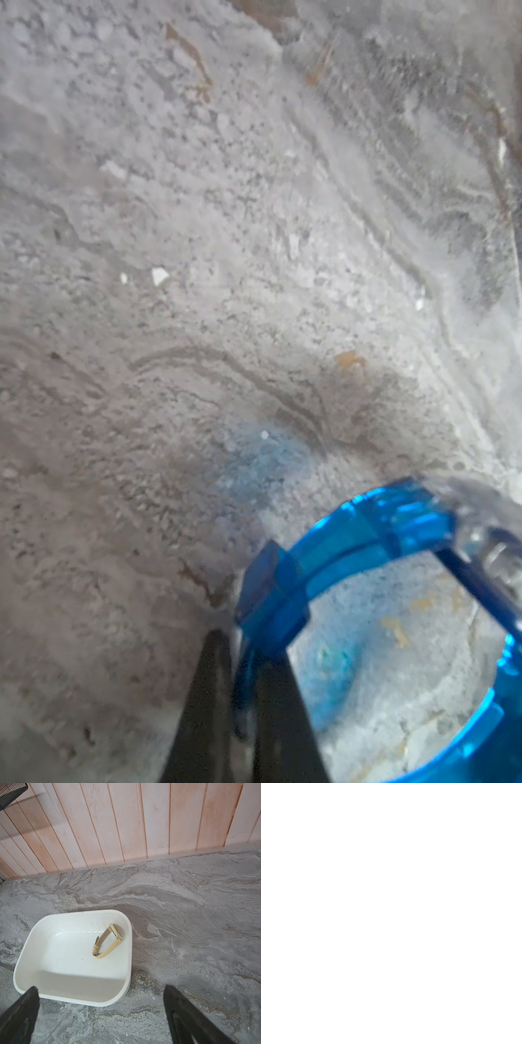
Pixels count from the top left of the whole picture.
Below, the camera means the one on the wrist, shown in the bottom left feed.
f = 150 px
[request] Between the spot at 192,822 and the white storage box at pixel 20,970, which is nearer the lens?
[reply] The white storage box at pixel 20,970 is nearer.
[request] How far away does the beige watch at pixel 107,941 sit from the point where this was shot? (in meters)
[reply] Its depth is about 0.334 meters.
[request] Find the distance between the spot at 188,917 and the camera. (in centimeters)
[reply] Estimated at 34.1 centimeters.
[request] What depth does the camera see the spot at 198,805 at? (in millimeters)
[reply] The camera is 372 millimeters from the spot at 198,805.
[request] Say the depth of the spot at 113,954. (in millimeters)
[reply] It's roughly 318 millimeters from the lens.
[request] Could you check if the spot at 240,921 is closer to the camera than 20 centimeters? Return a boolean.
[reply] false
